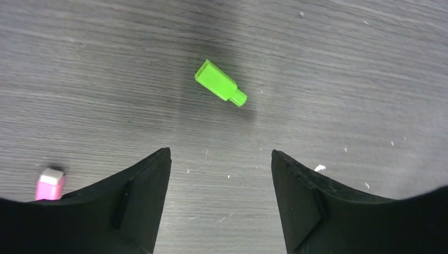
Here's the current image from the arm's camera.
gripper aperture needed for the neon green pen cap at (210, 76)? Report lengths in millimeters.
14 mm
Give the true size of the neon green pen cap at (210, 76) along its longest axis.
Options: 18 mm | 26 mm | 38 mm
38 mm
